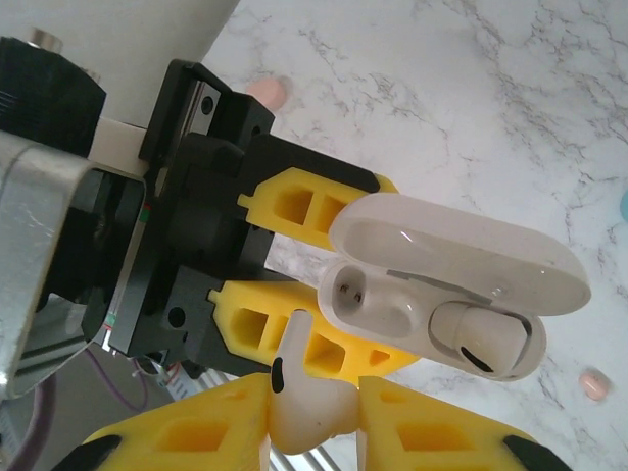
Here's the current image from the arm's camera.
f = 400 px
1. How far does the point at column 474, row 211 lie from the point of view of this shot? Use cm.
about 40.9 cm
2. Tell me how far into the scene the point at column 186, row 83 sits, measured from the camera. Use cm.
about 12.5 cm
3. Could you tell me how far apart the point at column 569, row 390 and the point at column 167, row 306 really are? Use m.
about 0.371 m
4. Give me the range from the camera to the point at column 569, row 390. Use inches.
about 13.7 in
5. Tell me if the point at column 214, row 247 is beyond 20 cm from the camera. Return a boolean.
false
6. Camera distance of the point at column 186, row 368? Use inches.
about 20.8 in
